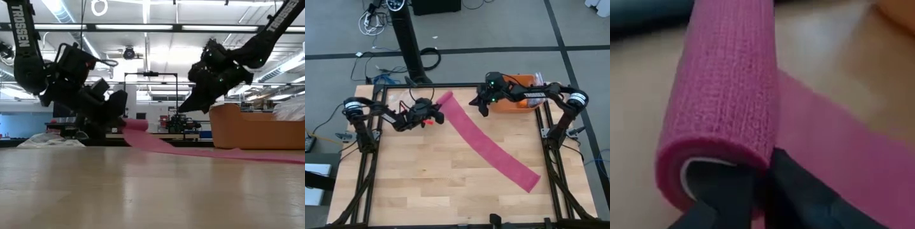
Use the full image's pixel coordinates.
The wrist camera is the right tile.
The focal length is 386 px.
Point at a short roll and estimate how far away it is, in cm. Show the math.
Location: (724, 79)
Opposite edges: (675, 80), (778, 105)
Apparent size = √((778 − 675)² + (105 − 80)²) = 106 px
Real size ≈ 3.1 cm
Distance from the camera = focal length × real size / apparent size = 386 × 3.1 / 106 = 11.3 cm
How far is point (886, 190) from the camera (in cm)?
19.6
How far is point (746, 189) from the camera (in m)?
0.078
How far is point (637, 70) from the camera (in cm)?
22.9
